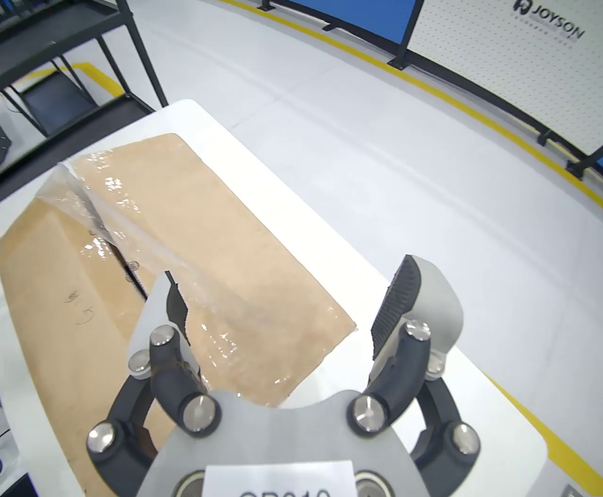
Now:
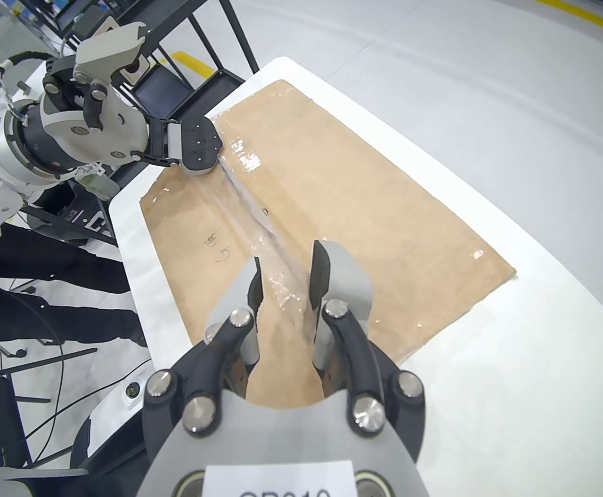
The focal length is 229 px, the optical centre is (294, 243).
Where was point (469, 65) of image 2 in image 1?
[362, 129]
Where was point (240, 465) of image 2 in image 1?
on the gripper
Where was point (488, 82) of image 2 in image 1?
[375, 144]
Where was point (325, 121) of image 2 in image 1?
[213, 181]
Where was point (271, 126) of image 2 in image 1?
[158, 178]
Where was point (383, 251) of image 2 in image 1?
[251, 309]
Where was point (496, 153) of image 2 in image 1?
[380, 201]
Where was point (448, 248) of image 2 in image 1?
[305, 303]
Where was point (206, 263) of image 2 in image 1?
[65, 326]
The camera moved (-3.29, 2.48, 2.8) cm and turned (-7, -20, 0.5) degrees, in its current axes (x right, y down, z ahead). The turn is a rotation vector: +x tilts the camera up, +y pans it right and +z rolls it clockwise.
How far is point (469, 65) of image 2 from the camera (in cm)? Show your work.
Match in image 1: (362, 129)
Lens distortion: too large to triangulate
Depth ≈ 105.6 cm
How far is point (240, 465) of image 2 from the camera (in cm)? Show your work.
Match in image 1: it moves with the camera, so can't triangulate
Depth ≈ 4.7 cm
